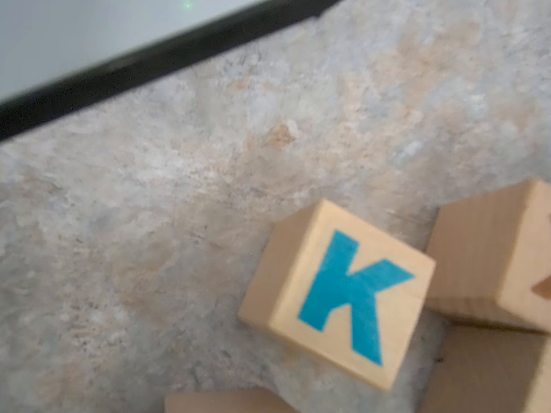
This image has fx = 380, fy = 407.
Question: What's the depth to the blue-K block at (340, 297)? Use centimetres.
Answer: 8.4cm

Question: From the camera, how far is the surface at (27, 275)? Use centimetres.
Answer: 8.9cm

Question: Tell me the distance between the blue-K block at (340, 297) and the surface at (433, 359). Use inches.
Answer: 2.2in

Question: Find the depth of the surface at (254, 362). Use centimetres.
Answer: 10.5cm

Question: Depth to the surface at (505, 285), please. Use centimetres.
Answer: 9.6cm

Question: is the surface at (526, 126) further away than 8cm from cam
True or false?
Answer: True

